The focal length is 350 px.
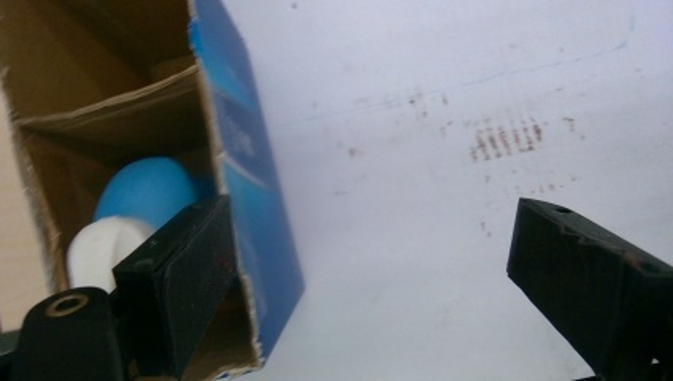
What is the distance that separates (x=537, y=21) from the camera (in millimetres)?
338

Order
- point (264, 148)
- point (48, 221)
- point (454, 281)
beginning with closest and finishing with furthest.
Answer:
point (48, 221) < point (264, 148) < point (454, 281)

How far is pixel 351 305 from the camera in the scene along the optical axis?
0.331 m

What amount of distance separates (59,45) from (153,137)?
75 mm

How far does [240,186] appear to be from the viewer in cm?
19.3

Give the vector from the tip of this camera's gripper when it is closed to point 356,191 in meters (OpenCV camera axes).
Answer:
(0.009, -0.007, 0.221)

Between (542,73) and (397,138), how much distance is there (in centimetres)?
15.7

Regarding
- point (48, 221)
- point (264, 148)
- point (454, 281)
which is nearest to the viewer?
point (48, 221)

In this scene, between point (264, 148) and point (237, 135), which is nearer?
point (237, 135)

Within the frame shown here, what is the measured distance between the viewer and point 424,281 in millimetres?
331

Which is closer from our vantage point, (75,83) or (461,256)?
(75,83)

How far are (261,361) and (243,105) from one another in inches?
6.79

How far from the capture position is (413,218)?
13.10 inches

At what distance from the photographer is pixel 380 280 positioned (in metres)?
0.331

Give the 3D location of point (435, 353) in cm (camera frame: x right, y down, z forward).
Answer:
(9.4, 15.5, 32.8)

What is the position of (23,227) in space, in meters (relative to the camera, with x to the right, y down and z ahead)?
(-0.323, 0.038, 0.352)

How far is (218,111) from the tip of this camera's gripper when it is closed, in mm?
111

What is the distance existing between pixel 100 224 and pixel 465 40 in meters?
0.340

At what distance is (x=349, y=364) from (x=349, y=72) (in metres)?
0.283

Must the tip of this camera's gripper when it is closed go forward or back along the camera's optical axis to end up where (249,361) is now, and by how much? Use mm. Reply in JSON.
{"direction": "forward", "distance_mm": 58}

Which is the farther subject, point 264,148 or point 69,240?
point 264,148

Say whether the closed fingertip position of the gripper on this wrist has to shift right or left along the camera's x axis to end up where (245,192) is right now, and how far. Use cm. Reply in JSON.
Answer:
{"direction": "left", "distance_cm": 6.3}

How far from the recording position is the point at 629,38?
0.337 m

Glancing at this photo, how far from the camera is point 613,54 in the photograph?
336mm

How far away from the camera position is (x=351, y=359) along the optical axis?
12.95 inches

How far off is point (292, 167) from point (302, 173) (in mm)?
11

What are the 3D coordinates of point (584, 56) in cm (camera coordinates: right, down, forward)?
(24.4, -13.3, 33.6)
